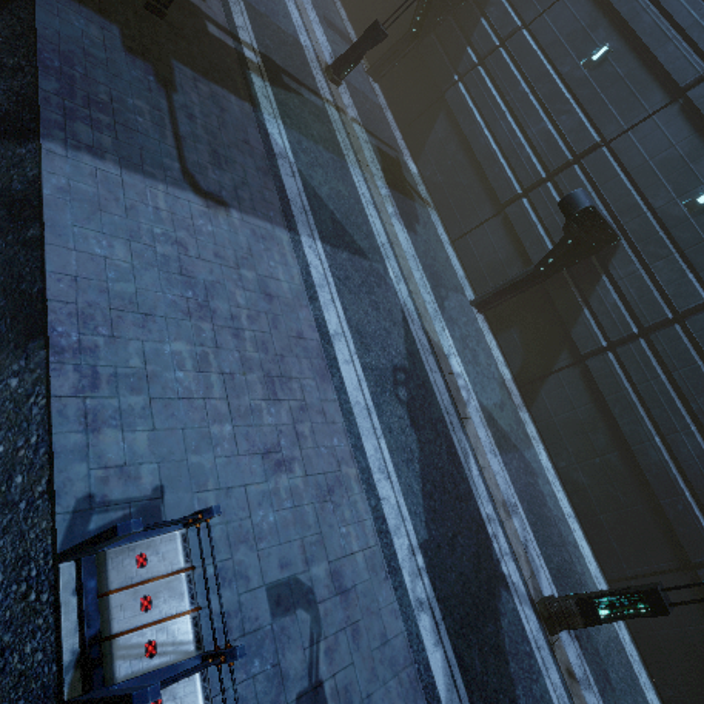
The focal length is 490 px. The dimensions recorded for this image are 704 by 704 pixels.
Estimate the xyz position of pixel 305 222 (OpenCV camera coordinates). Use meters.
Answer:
(-1.09, -3.07, 11.30)

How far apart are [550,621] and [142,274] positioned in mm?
10906

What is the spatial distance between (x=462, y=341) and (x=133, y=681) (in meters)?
12.5

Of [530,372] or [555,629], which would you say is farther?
[530,372]

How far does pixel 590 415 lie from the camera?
15764 mm

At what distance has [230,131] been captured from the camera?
10527 millimetres

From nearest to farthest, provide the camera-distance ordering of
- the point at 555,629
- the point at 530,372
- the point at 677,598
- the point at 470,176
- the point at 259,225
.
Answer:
1. the point at 259,225
2. the point at 555,629
3. the point at 677,598
4. the point at 530,372
5. the point at 470,176

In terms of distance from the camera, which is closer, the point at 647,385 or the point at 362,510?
the point at 362,510

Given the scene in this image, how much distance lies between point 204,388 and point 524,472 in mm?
10471

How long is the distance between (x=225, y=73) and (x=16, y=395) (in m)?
9.59

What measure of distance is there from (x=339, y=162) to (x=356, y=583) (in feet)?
37.1

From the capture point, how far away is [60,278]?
19.8ft

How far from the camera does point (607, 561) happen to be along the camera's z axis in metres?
15.3

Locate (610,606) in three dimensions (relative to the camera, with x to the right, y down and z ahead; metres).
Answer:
(5.31, 5.17, 10.99)

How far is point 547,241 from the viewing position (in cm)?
1668

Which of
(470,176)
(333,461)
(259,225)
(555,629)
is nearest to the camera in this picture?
(333,461)

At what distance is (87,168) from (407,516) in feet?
26.2

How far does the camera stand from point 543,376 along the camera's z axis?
16899 mm

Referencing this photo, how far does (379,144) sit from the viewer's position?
59.2ft

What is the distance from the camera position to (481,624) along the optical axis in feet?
31.9

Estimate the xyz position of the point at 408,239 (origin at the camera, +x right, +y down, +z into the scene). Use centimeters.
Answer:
(183, -371, 1582)

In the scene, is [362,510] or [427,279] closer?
[362,510]

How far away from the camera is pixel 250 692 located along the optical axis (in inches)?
230
